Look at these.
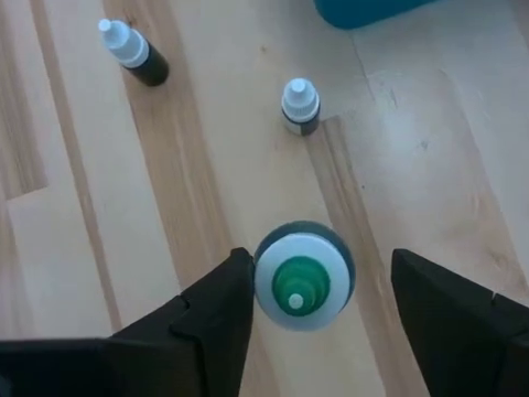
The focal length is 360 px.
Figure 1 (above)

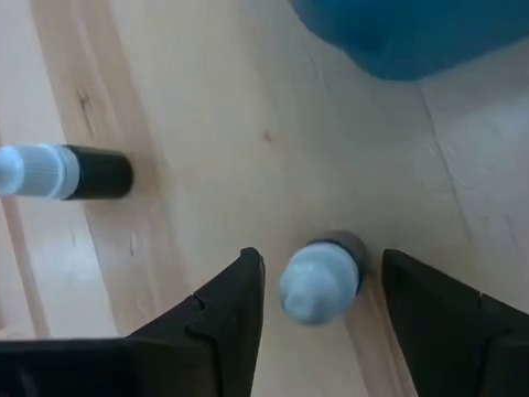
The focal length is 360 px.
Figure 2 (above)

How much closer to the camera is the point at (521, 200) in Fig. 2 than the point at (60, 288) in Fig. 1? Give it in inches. 4.7 in
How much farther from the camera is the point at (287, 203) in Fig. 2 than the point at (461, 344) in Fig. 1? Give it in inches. 2.1 in
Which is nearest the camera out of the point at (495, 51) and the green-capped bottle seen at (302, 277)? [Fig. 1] the green-capped bottle seen at (302, 277)
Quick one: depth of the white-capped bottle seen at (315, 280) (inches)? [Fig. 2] 3.1 in
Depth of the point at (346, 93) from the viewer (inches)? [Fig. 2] 4.5 in
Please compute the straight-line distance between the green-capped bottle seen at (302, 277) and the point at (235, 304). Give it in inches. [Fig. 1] 0.9 in
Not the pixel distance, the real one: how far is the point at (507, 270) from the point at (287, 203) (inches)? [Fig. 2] 2.7 in
